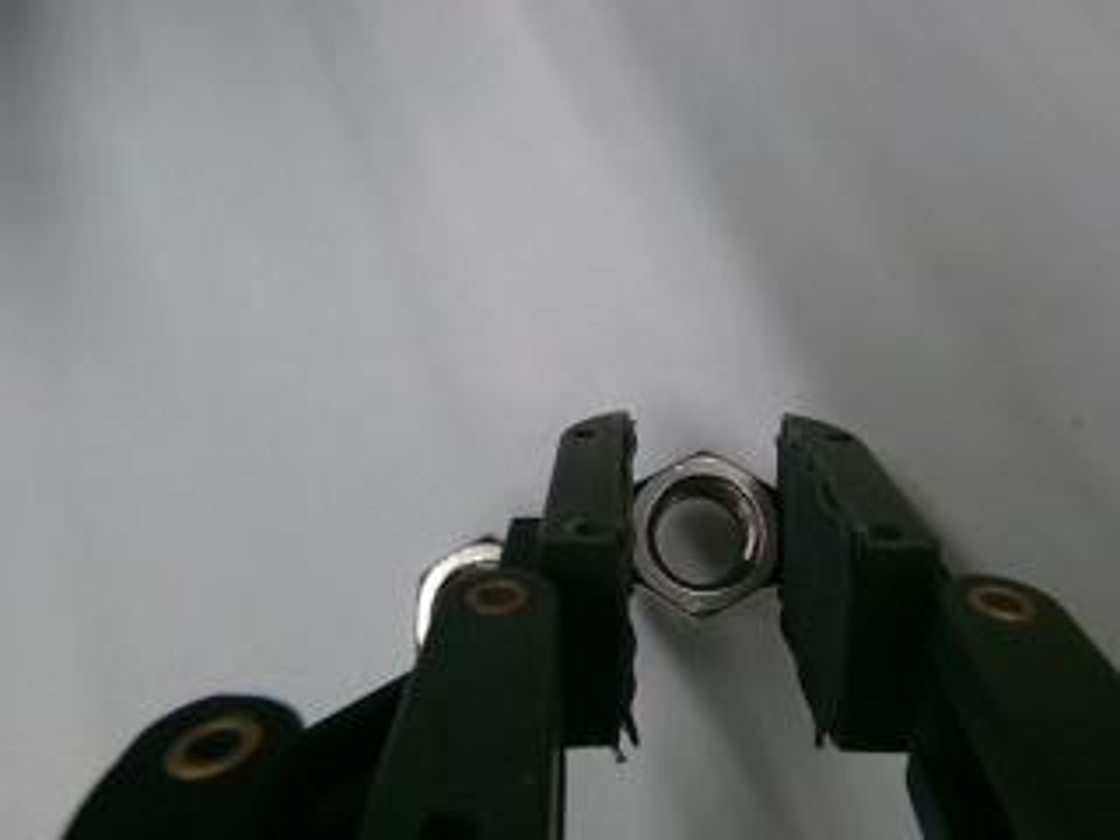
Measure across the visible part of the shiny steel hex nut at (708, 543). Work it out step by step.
Real size ≈ 1.9 cm
Edge pixels: (670, 467), (737, 601)
Size in pixels = √((737 - 670)² + (601 - 467)²) = 150 px
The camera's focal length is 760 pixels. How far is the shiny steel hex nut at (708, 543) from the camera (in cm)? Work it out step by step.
Distance = focal length × real size / size in pixels = 760 × 1.9 / 150 = 9.6 cm
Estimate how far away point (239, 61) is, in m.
0.161
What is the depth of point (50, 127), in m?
0.160
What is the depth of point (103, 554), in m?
0.131
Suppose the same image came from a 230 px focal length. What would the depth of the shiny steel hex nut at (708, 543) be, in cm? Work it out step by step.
Distance = focal length × real size / size in pixels = 230 × 1.9 / 150 = 2.9 cm
